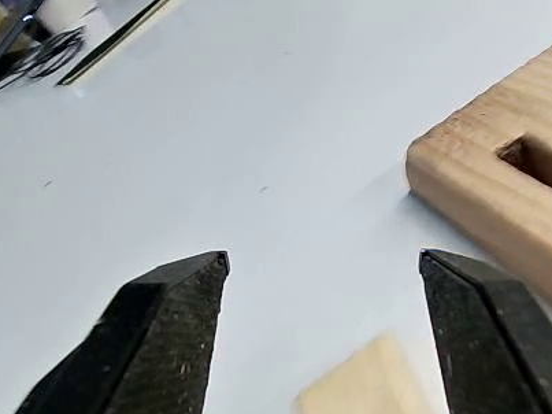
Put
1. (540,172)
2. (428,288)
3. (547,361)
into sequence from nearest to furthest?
(547,361) → (428,288) → (540,172)

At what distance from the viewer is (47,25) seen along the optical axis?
2.601 feet

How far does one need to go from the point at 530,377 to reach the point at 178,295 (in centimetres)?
5.8

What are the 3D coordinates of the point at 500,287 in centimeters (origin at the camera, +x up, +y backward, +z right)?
(-1.4, -6.7, 3.8)

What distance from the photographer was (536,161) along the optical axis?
153 millimetres

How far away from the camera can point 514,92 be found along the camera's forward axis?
0.173 metres

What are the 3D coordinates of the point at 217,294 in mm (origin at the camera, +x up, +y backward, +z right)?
(-21, -98, -14)

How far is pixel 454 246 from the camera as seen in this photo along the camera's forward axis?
16.3cm

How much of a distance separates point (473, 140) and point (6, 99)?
71.3 centimetres

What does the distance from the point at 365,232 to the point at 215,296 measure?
11.0 cm

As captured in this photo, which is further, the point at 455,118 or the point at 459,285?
the point at 455,118

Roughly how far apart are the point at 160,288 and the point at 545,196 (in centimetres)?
12.4

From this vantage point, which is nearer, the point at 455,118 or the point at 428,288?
the point at 428,288

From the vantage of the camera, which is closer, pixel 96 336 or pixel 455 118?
pixel 96 336

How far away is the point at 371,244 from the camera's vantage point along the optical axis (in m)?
0.184

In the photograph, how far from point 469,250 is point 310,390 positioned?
0.082 metres

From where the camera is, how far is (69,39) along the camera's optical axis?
29.49 inches

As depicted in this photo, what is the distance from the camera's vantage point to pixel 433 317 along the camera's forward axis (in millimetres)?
88

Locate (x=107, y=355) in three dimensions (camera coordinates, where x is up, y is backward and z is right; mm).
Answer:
(-22, -61, -24)

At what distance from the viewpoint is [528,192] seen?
134 millimetres

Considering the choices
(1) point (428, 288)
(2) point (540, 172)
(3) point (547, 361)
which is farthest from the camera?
(2) point (540, 172)

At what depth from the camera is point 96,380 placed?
0.058 meters

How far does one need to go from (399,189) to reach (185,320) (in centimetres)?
14.7
